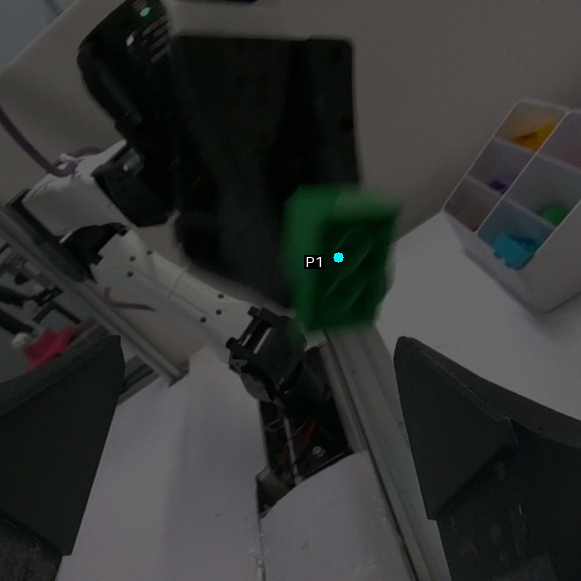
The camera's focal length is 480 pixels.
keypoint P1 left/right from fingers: Right by 3 centimeters
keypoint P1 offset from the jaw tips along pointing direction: 3 centimeters
